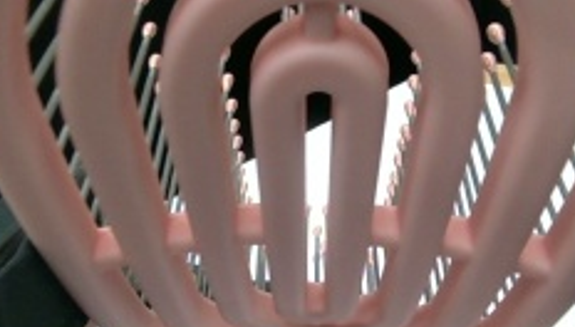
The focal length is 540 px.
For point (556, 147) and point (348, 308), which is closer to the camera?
point (556, 147)

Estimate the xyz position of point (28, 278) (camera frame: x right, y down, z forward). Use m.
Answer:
(-0.036, 0.016, 0.075)

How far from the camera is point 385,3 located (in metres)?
0.06

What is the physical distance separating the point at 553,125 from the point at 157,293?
65mm

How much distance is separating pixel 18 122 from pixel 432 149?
5.4 centimetres

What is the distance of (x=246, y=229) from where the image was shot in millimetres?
84

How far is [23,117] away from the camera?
0.07m

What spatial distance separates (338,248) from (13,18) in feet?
0.18

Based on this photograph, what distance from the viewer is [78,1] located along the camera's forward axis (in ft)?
0.20

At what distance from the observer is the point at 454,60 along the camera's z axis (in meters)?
0.07

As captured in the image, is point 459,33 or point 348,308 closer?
point 459,33

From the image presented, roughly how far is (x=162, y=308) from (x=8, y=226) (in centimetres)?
3.0

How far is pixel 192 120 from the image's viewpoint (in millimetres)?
71

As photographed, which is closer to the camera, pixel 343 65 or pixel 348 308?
pixel 343 65

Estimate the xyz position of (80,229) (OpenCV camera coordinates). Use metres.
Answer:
(-0.031, 0.010, 0.082)

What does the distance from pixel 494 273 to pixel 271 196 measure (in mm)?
37

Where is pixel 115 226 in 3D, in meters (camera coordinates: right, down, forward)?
(-0.026, 0.010, 0.081)

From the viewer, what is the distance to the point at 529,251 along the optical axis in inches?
3.21

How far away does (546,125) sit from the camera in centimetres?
6.3

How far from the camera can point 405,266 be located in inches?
3.39
